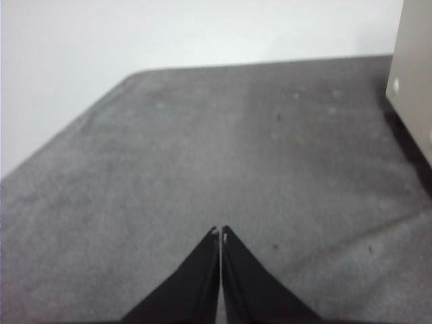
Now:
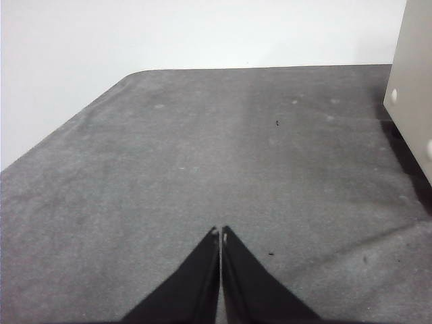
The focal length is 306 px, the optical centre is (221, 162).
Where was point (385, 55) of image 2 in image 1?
[386, 45]
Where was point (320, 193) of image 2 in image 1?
[324, 185]
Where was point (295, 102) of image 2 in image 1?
[297, 96]
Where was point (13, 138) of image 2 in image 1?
[18, 142]
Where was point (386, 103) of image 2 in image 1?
[388, 94]
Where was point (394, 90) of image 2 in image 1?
[396, 80]
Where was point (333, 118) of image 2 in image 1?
[335, 110]
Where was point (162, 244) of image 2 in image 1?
[167, 240]
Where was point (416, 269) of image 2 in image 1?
[422, 257]
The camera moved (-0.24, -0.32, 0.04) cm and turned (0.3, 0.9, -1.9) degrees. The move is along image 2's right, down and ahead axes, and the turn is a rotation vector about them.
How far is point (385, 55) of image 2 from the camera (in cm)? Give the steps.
Match in image 1: (386, 45)
Lens distortion: small
With the camera's turn undone = (386, 45) rotated by (-0.3, -0.9, 1.9) degrees = (383, 53)
Shift in x = 383 - 385 = -2 px, too small to triangulate
Depth ≈ 64.4 cm
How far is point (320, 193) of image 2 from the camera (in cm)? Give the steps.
Match in image 1: (324, 185)
Lens distortion: small
With the camera's turn undone = (324, 185) rotated by (-0.3, -0.9, 1.9) degrees = (318, 190)
Shift in y = 190 - 193 = -3 px, too small to triangulate
Depth ≈ 31.5 cm
